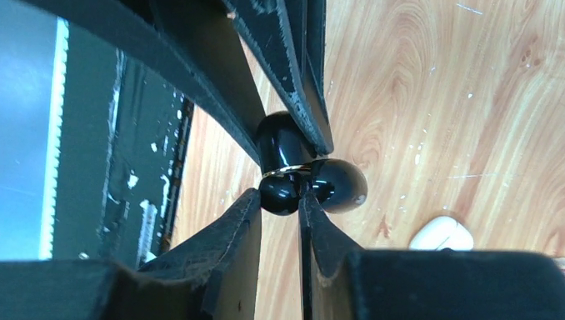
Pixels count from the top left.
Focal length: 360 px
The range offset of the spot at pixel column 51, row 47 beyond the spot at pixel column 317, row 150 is 17.7 centimeters.
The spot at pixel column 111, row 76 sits 33.5 centimeters from the camera.
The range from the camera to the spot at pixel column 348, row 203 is 14.4 centimeters.
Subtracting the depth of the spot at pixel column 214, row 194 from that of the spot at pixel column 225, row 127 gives -20.3 centimeters.
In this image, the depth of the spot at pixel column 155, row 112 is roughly 34.2 centimeters.
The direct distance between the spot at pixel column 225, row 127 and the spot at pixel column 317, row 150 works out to 4.1 centimeters.
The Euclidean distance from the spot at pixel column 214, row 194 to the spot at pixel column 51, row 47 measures 20.4 centimeters.
